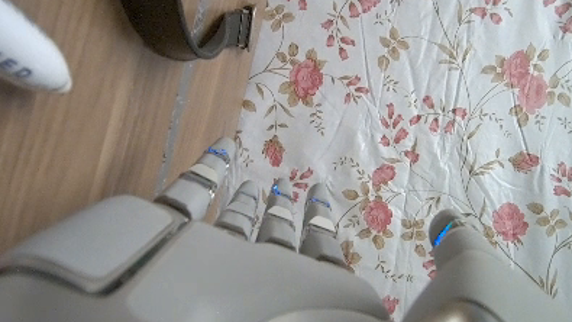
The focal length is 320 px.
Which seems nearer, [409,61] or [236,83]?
[236,83]

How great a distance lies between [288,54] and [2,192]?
1.562 ft

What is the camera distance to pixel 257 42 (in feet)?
1.748

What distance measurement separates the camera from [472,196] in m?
0.542

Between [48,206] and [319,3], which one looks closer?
[48,206]

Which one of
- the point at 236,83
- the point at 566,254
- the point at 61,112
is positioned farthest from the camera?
the point at 566,254

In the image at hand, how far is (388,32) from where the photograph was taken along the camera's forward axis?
1.805ft

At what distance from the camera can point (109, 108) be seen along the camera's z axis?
17.1 centimetres

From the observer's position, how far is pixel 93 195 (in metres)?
0.173

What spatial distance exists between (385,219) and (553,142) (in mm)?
316

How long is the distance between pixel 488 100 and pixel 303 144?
12.84 inches

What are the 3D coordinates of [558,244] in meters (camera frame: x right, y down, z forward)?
(0.470, 0.133, 0.537)

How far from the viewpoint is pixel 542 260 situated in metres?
0.537

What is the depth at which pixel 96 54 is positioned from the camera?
15.2 centimetres

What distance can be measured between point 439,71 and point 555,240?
1.097ft

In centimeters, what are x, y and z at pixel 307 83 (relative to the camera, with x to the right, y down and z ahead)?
(3.7, -12.0, 54.6)

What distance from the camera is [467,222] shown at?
1.769 ft

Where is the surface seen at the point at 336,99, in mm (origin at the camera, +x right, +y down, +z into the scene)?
(86, -95, 545)

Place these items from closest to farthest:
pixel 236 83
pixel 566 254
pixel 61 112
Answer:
pixel 61 112 → pixel 236 83 → pixel 566 254

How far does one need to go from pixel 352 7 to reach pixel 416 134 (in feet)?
0.740

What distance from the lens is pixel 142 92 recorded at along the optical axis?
7.95 inches

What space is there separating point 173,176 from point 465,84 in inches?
19.73

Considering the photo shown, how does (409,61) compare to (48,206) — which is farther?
(409,61)
